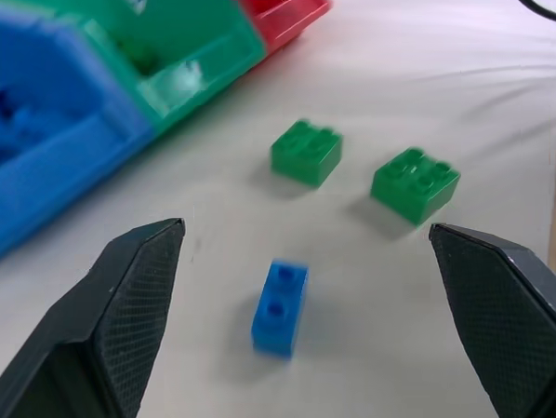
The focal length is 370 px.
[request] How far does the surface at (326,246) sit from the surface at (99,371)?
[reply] around 5.0 in
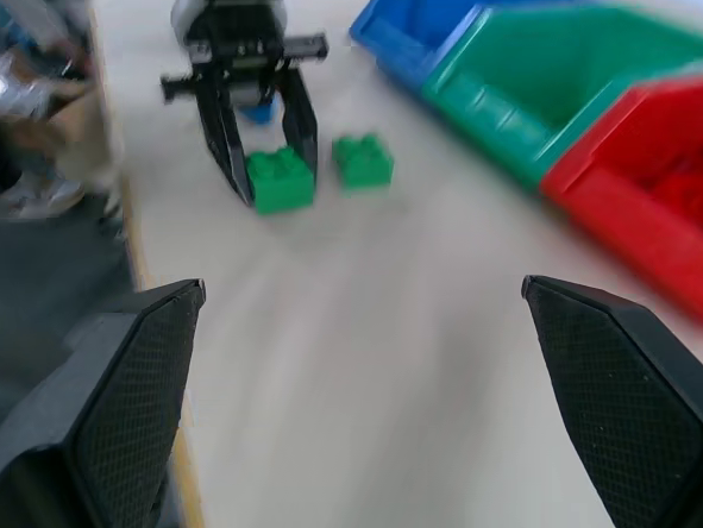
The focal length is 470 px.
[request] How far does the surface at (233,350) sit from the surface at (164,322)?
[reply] around 4.5 in
